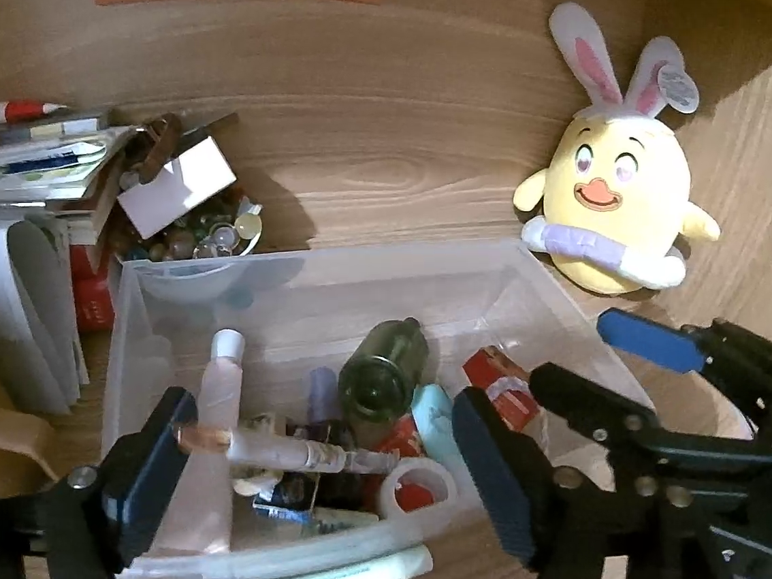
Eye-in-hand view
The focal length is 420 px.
If this photo were mirrored side-to-side, on which side of centre would the yellow plush chick be: right or left?
left
If your gaze crosses the photo side to side and lands on the green bottle @ (384, 369) earlier than the yellow plush chick, which edge is it heading toward, right or left?
right
